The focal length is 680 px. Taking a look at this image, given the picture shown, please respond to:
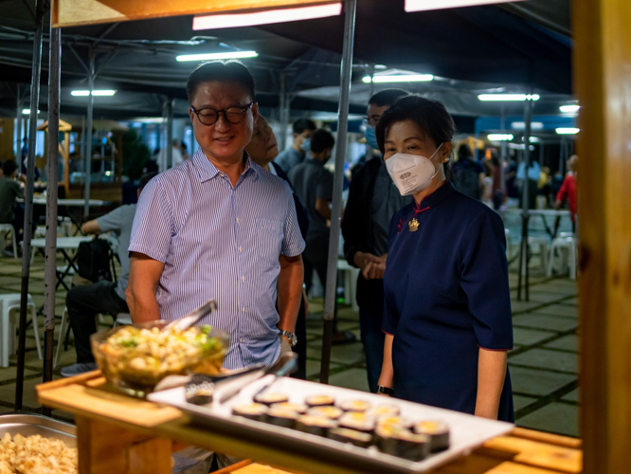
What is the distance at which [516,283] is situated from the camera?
9.89 meters

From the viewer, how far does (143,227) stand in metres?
2.05

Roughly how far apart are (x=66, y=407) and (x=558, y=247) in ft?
35.0

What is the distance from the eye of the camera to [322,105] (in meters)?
12.1

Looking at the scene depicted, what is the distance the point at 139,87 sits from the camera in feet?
30.7

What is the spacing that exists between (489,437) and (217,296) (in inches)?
46.2

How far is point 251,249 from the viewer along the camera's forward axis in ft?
7.05

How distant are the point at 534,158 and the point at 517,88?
876 inches

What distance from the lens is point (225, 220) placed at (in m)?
2.12

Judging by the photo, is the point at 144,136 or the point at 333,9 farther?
the point at 144,136

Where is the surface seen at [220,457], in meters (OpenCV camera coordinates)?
(-0.31, 0.71, 2.20)

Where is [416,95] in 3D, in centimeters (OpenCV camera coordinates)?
(32, -46, 219)

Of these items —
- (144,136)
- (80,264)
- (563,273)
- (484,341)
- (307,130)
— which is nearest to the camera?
(484,341)

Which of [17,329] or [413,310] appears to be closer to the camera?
[413,310]

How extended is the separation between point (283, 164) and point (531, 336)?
3168mm

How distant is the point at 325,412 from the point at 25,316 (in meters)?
3.19

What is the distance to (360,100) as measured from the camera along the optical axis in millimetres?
10039

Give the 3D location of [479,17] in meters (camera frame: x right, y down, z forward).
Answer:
(1.03, -1.38, 4.27)

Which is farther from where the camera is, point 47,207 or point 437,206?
point 47,207

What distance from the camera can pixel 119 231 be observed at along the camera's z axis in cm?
513

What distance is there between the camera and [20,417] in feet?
8.29

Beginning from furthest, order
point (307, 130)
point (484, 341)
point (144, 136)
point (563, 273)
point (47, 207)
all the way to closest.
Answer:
1. point (144, 136)
2. point (563, 273)
3. point (307, 130)
4. point (47, 207)
5. point (484, 341)

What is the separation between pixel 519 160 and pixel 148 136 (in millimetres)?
18772
